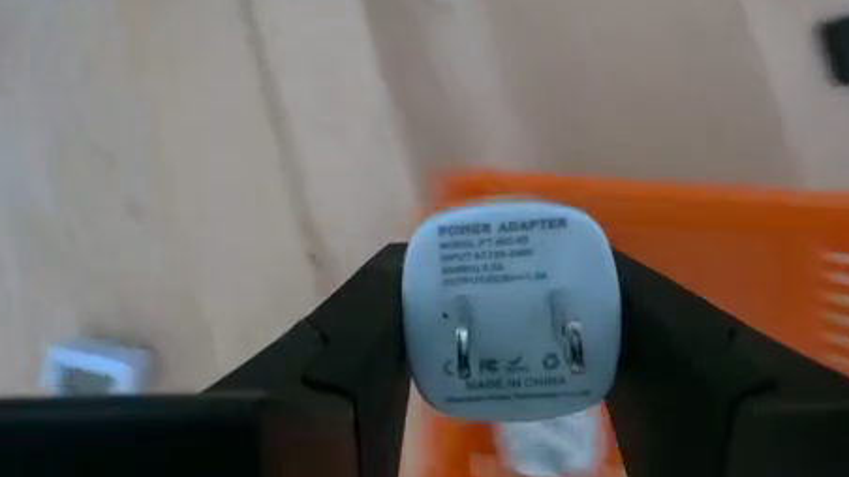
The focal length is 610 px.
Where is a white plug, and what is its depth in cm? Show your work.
Position in the image: (508, 265)
Opposite edges: (511, 201), (511, 419)
Span in the image = 419 - 201 = 218 px
Actual span: about 3.1 cm
Depth = focal length * actual span / span in the image = 610 * 3.1 / 218 = 8.7 cm
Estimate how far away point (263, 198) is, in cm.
23.1
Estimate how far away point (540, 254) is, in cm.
8.8
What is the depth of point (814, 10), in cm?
22.4
